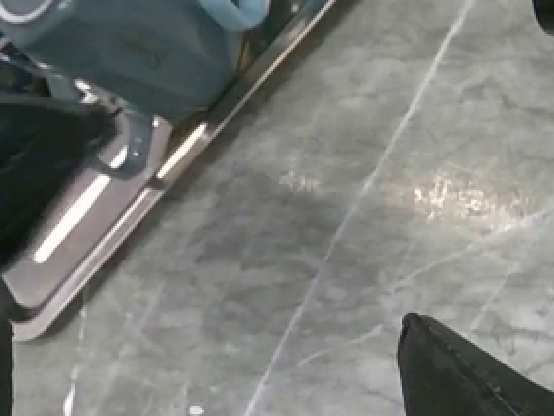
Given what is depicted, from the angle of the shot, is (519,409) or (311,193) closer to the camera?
(519,409)

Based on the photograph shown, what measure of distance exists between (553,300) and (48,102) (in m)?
0.21

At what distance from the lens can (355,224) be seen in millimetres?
365

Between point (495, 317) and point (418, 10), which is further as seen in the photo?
point (418, 10)

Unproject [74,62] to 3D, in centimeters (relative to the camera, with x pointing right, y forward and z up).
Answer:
(-8.9, 33.9, 6.4)

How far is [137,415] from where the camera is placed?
0.41 m

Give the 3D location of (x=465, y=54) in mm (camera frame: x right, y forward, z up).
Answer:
(83, 350, 67)

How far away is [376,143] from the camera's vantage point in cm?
36.5

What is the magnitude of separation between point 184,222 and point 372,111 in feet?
0.38

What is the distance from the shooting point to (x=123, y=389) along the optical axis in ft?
1.37

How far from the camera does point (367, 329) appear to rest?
356 mm

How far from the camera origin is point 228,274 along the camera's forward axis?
0.40 meters

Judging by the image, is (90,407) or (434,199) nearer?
(434,199)

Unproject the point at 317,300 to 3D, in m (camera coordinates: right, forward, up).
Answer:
(0.019, 0.370, -0.044)

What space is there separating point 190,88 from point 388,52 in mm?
96

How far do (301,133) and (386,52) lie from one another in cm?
5.5

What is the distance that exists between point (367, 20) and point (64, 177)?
0.17 meters

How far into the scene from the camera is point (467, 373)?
0.11m

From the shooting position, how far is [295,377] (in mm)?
371

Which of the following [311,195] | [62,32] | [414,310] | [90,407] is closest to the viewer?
[62,32]

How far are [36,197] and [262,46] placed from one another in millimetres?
171

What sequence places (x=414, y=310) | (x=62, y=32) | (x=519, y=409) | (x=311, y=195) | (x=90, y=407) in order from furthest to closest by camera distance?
(x=90, y=407)
(x=311, y=195)
(x=414, y=310)
(x=62, y=32)
(x=519, y=409)

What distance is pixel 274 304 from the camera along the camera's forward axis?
1.249 ft
